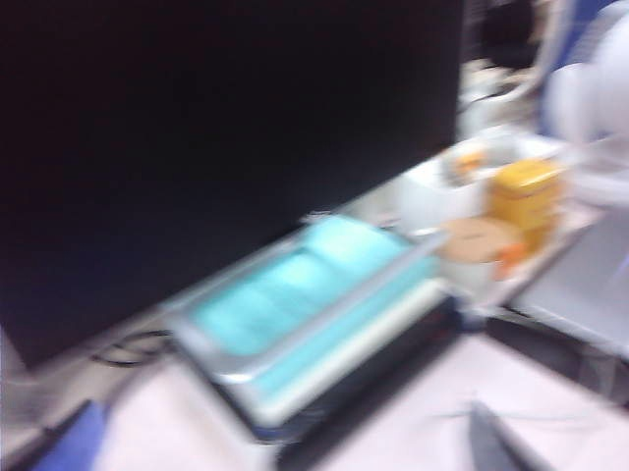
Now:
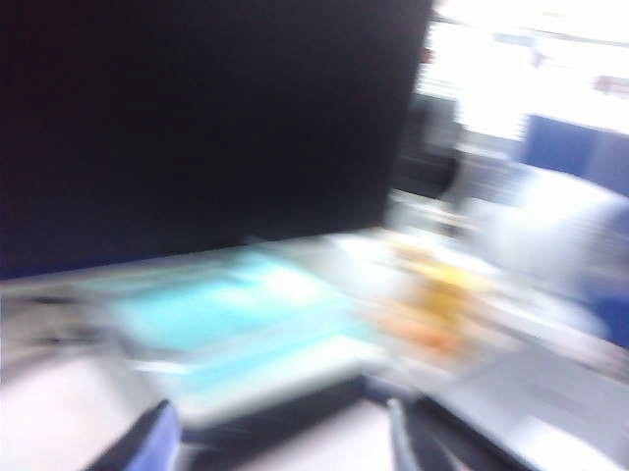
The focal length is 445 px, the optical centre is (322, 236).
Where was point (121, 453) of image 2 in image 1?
on the gripper
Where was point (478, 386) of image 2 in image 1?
[574, 286]
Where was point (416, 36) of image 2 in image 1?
out of view
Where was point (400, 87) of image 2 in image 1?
out of view
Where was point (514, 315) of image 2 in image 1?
[601, 189]
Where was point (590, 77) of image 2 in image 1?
out of view
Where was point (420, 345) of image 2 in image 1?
[500, 264]
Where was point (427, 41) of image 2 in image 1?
out of view
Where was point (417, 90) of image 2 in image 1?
out of view
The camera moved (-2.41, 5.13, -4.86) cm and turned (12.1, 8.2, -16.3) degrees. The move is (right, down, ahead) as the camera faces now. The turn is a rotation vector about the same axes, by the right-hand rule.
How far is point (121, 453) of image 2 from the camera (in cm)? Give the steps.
Match in image 1: it moves with the camera, so can't triangulate
Depth ≈ 7.8 cm
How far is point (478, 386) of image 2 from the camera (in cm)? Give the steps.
Match in image 1: (574, 286)
Lens distortion: small
With the camera's turn undone = (574, 286) rotated by (-12.1, -8.2, 16.3) degrees = (472, 438)
Disparity in y = 438 − 386 = 52 px
Pixels from centre = 438 − 236 = 202 px
Depth = (focal length × move down − pixels from centre × move ahead) ÷ disparity = (445 × 5.13 − 202 × (-4.86)) ÷ 52 = (2282.85 − (-981.72)) ÷ 52 = 3264.57 ÷ 52 = 62.8 cm
